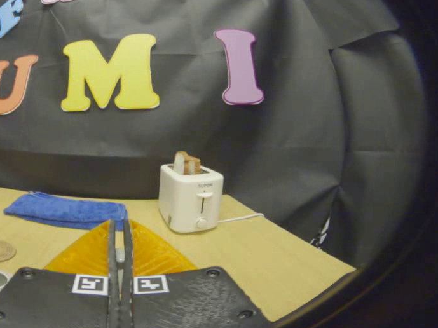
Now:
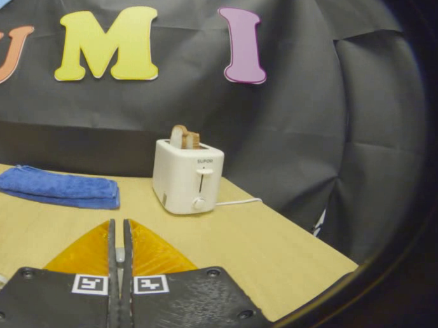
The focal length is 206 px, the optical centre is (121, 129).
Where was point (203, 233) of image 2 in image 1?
[205, 250]
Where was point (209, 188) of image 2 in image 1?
[210, 208]
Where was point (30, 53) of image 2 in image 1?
[36, 83]
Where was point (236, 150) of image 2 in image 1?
[238, 169]
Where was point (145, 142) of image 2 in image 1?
[150, 167]
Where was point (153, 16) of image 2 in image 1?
[152, 44]
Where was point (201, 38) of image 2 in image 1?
[199, 63]
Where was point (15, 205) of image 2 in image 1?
[32, 229]
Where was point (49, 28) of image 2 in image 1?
[52, 58]
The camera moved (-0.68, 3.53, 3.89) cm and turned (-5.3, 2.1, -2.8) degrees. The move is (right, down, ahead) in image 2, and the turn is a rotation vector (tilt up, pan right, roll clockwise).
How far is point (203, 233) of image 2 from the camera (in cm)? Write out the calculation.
Match in image 1: (205, 250)
Lens distortion: too large to triangulate
Depth by eye ≈ 31.9 cm
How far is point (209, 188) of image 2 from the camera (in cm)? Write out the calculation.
Match in image 1: (210, 208)
Lens distortion: too large to triangulate
Depth by eye ≈ 38.3 cm
